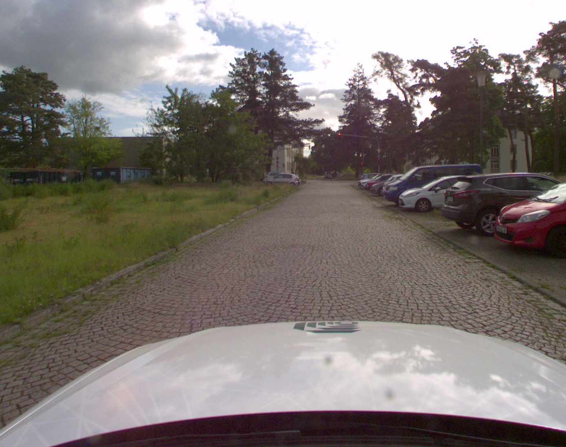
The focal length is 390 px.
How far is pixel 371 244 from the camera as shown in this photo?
8.48 meters

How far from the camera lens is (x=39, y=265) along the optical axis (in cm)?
697

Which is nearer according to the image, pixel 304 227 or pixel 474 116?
pixel 304 227

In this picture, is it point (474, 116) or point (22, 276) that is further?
point (474, 116)

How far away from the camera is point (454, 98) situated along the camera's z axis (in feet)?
131

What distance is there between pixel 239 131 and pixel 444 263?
119 ft

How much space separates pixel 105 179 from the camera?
30.4 m

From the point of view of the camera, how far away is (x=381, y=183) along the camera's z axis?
2662 centimetres

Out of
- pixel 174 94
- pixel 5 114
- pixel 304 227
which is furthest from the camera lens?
pixel 5 114

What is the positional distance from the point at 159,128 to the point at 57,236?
1207 inches

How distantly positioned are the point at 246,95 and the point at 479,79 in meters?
47.4

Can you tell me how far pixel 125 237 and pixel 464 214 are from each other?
8039mm

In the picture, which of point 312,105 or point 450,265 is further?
point 312,105

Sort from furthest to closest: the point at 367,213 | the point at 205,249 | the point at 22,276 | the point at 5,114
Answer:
the point at 5,114, the point at 367,213, the point at 205,249, the point at 22,276

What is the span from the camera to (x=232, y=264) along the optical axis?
23.3ft

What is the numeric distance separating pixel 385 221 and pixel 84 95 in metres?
71.9

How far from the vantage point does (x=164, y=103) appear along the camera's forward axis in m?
41.2

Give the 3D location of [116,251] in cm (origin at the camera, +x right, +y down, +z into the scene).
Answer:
(-308, 48, 795)

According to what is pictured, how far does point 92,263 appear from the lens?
6.91 m

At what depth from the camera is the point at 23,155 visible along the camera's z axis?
226 feet

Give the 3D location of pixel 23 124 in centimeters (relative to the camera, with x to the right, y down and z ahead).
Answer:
(-4105, -1592, 6608)

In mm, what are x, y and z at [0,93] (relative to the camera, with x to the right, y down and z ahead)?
(-42797, -19934, 62902)

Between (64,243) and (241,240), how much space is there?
367 centimetres
